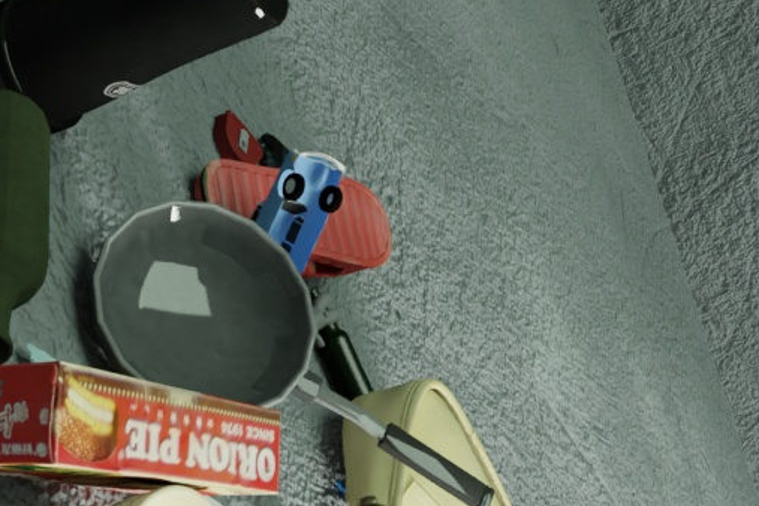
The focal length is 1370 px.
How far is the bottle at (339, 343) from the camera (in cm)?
129.5
